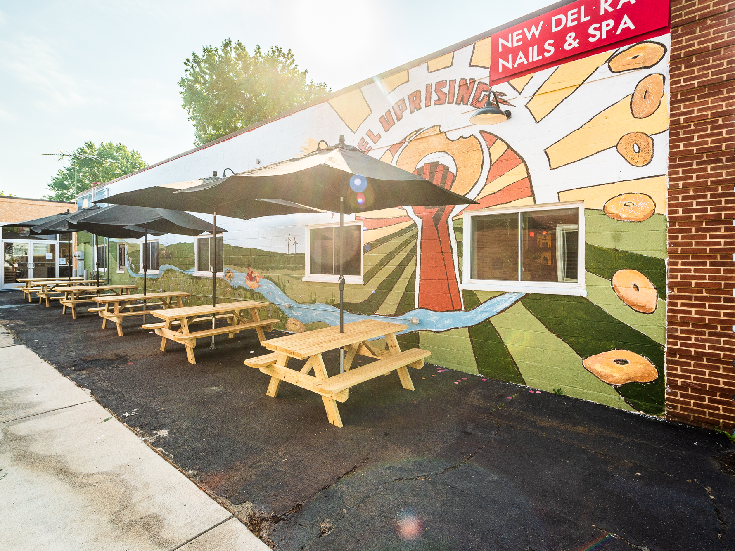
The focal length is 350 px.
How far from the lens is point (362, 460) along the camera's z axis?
284cm

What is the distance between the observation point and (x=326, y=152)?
3.69 metres

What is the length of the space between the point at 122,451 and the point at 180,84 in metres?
27.7

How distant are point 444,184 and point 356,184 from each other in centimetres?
175

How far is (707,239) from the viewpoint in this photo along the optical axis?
3.26 meters

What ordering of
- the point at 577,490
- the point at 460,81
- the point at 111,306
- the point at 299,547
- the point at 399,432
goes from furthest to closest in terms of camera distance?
1. the point at 111,306
2. the point at 460,81
3. the point at 399,432
4. the point at 577,490
5. the point at 299,547

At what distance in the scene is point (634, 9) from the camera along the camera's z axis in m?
3.58

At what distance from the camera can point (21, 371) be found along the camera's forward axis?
4882 millimetres

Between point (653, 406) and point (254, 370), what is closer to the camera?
point (653, 406)

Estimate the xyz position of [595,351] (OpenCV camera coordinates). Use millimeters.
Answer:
(2516, 833, 3896)

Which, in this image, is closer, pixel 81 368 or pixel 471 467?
pixel 471 467

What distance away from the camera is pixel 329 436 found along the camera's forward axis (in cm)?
322

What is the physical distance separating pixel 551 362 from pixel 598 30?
369 cm

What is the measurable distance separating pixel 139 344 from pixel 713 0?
885cm

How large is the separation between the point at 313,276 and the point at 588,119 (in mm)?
4872

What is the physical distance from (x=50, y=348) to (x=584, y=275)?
8195mm

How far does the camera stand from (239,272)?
8402 mm

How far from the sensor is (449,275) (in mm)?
4951

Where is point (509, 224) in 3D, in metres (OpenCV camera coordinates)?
(1.83, -0.66, 4.54)

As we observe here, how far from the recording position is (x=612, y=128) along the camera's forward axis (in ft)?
12.3

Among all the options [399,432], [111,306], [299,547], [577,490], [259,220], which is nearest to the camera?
[299,547]

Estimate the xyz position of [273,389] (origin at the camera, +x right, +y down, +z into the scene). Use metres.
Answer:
(-1.08, 1.31, 4.10)
